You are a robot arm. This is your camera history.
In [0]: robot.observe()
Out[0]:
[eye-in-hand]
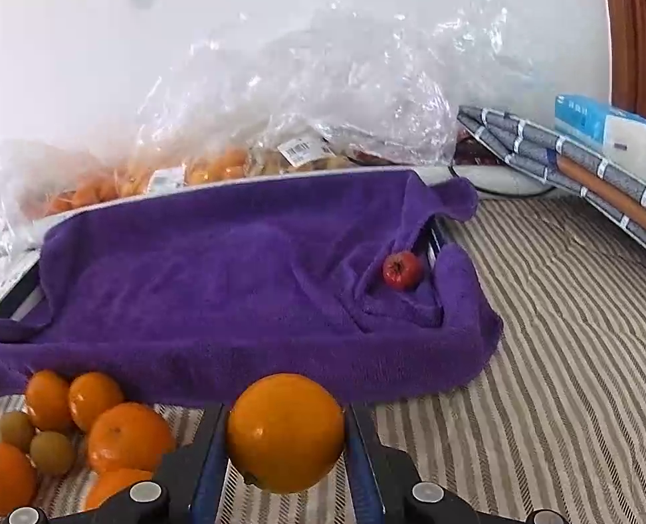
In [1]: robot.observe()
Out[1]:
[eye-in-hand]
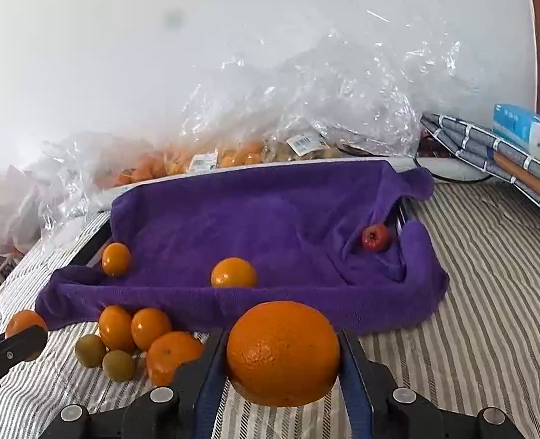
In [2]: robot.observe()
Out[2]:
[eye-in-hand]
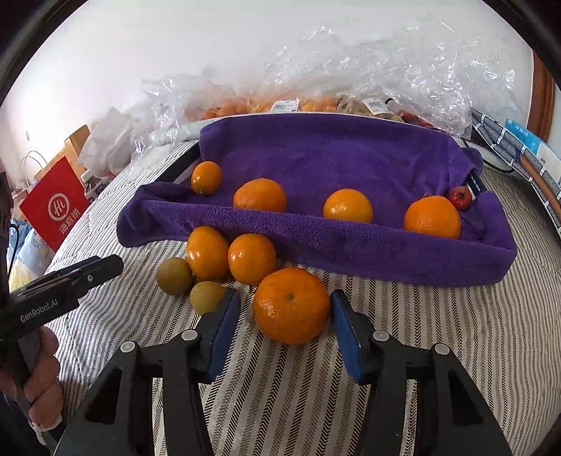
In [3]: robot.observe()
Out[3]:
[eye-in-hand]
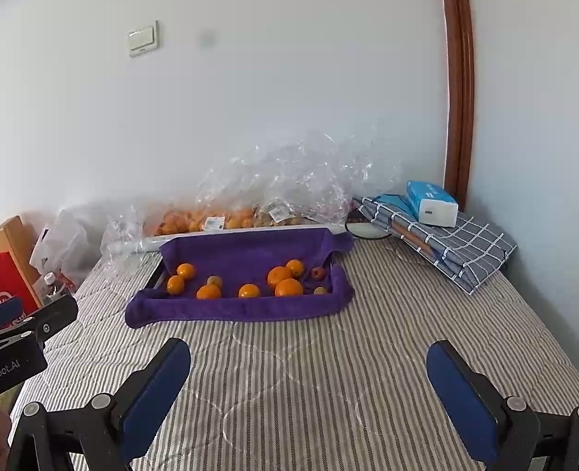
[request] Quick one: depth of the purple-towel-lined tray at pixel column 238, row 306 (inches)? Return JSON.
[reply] {"result_in": 16.0}
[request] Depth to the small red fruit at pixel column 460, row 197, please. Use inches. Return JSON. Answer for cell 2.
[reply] {"result_in": 5.7}
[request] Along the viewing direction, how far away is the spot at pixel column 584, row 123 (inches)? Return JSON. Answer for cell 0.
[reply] {"result_in": 13.9}
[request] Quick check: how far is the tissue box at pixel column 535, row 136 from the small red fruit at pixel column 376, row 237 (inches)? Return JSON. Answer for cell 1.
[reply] {"result_in": 10.7}
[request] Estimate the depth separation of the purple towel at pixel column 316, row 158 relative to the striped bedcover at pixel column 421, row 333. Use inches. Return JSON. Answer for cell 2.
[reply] {"result_in": 5.0}
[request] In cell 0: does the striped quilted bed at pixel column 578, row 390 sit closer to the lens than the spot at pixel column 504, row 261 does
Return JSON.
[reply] {"result": true}
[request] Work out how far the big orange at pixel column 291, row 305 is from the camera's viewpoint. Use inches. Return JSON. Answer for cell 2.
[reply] {"result_in": 3.9}
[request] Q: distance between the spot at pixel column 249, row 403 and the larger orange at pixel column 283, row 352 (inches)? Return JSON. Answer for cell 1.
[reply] {"result_in": 3.8}
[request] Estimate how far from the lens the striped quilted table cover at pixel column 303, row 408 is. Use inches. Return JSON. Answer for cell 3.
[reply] {"result_in": 11.0}
